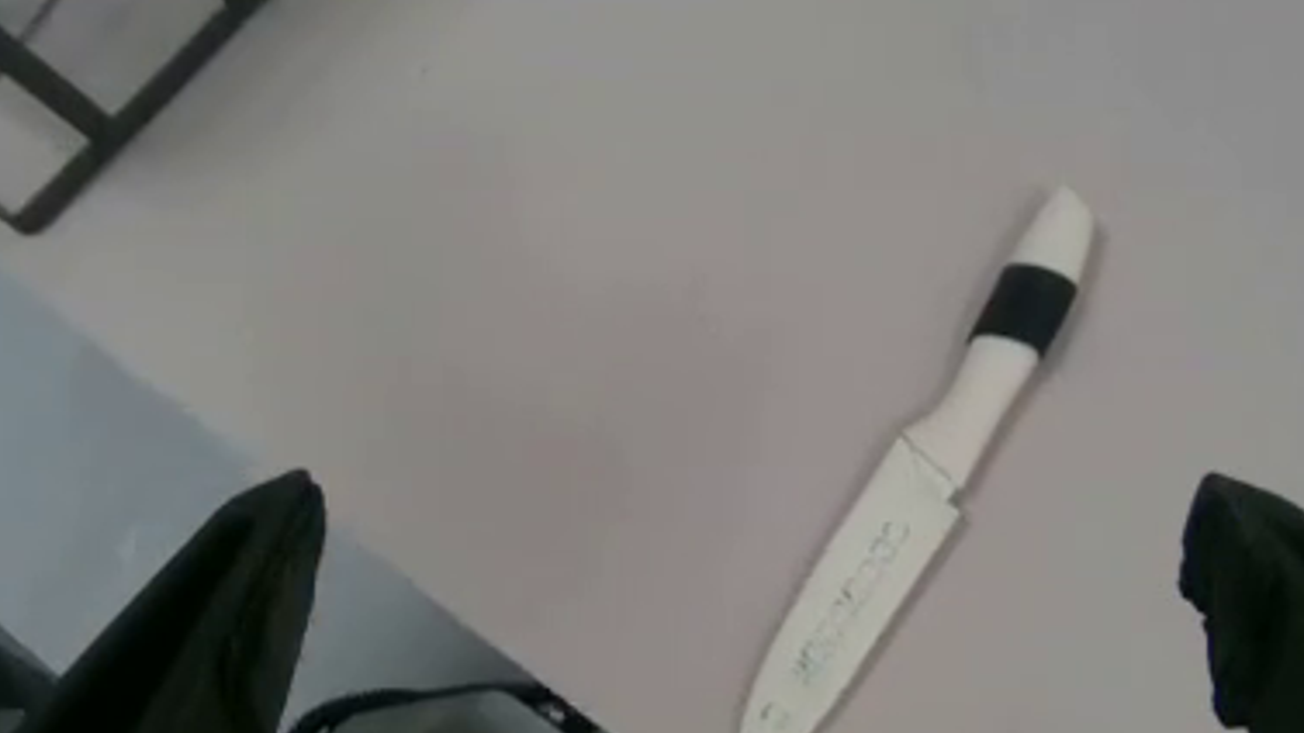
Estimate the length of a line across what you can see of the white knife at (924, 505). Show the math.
Physical size ≈ 2.6 cm
Edges: (875, 474), (954, 524)
Apparent size = √((954 - 875)² + (524 - 474)²) = 93 px
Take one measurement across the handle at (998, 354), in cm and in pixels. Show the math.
Physical size ≈ 8.6 cm
Edges: (935, 460), (1087, 209)
Apparent size = √((1087 - 935)² + (460 - 209)²) = 293 px
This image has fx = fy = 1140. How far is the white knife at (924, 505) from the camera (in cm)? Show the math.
Depth = focal length × physical size / apparent size = 1140 × 2.6 / 93 = 31.9 cm
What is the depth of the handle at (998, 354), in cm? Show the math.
Depth = focal length × physical size / apparent size = 1140 × 8.6 / 293 = 33.5 cm
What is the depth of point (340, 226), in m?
0.397
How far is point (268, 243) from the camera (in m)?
0.403
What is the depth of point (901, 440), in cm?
32.8
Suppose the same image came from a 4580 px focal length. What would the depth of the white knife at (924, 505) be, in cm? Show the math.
Depth = focal length × physical size / apparent size = 4580 × 2.6 / 93 = 128.0 cm
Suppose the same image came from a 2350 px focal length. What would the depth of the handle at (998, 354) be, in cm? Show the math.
Depth = focal length × physical size / apparent size = 2350 × 8.6 / 293 = 69.0 cm
